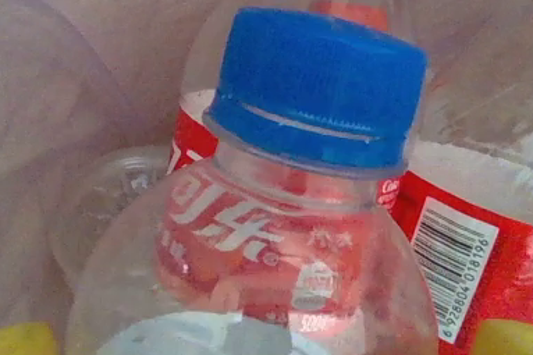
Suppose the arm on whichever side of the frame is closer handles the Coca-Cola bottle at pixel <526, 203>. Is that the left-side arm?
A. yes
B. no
B.

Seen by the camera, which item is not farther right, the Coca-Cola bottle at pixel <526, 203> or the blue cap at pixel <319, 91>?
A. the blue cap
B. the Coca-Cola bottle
A.

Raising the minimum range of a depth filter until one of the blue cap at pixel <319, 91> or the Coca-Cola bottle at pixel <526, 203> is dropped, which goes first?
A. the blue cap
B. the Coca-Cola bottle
A.

